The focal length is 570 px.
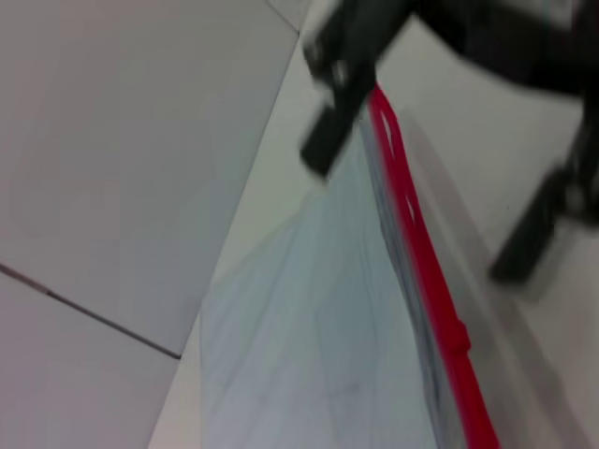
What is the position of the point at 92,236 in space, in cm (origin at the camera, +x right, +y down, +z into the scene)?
(-12.4, 0.6, 35.3)

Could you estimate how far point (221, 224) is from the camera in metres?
0.457

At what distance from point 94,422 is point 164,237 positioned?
127 mm

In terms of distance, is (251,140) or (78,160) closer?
(78,160)

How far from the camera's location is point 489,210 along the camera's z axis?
0.866 ft

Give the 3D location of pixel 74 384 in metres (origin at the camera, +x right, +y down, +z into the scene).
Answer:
(-0.129, 0.093, 0.339)

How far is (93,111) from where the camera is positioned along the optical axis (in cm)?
36.1

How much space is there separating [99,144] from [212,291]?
139mm

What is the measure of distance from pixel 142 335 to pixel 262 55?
26.3cm

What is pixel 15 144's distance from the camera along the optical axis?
0.321 m

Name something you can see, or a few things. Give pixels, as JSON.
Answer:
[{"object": "strip", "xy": [426, 271]}]

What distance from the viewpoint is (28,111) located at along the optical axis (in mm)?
329

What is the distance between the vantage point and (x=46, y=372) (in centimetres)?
32.6

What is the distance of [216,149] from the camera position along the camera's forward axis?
45.4 cm

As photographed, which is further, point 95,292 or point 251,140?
point 251,140

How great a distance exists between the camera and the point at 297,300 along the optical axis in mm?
348

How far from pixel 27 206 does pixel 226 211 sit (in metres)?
0.169
